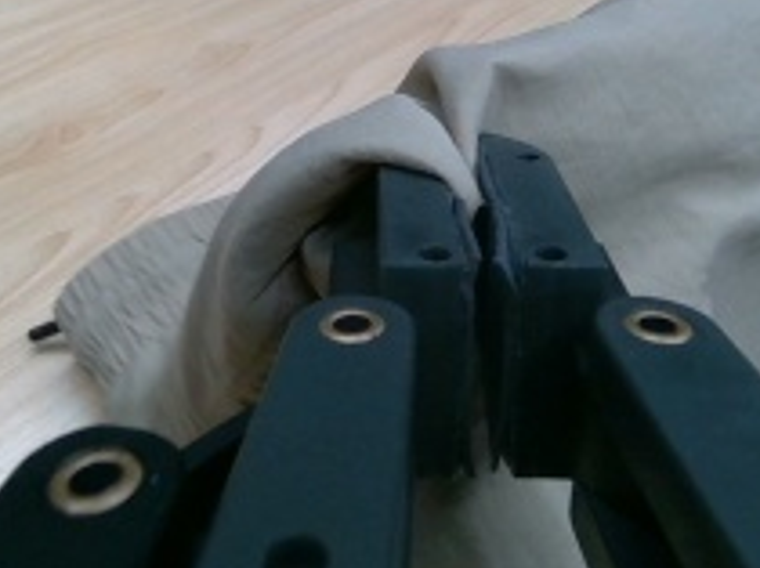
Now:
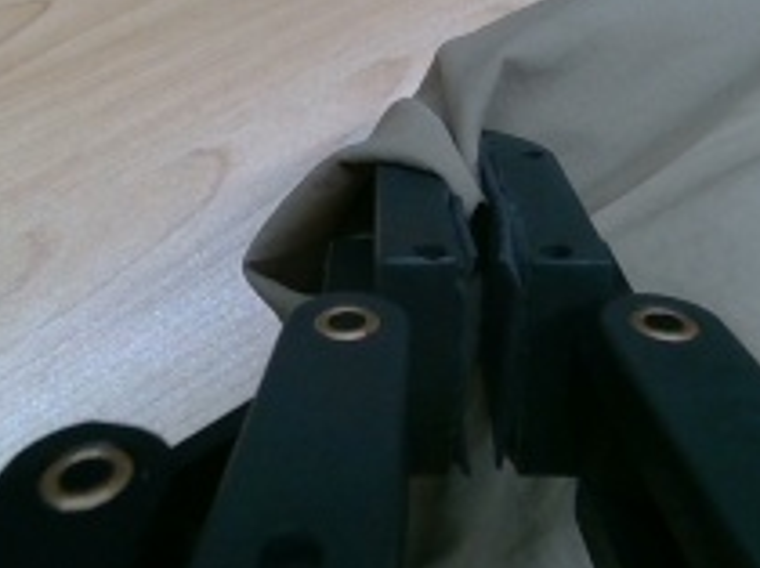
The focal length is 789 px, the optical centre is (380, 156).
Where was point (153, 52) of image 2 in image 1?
out of view
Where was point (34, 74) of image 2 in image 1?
out of view
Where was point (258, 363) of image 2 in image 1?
out of view
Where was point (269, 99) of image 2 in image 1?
out of view
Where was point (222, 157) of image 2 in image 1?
out of view
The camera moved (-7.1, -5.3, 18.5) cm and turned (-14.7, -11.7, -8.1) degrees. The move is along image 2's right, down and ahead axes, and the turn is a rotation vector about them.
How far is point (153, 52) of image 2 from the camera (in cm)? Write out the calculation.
Same point in image 1: out of view, so can't triangulate
Estimated depth ≈ 19.4 cm
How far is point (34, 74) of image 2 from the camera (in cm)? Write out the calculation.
Same point in image 1: out of view, so can't triangulate
Estimated depth ≈ 18.9 cm
